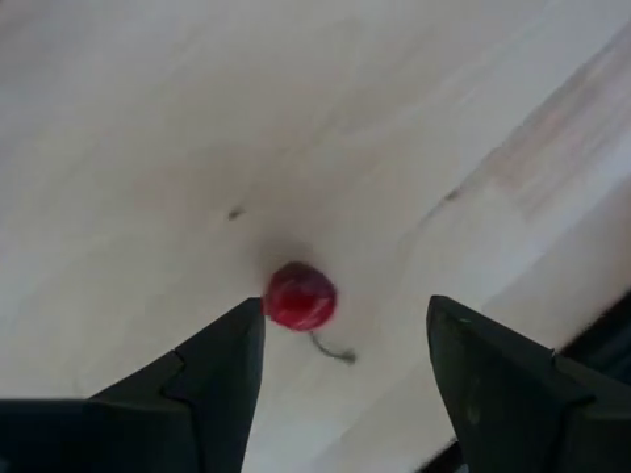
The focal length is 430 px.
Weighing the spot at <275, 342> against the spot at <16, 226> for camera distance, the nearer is the spot at <16, 226>.
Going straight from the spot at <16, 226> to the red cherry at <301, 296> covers 9.5 centimetres.
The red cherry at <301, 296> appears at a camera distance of 14.1 centimetres.
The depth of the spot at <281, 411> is 17.5 centimetres.
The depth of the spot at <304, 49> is 13.4 centimetres.
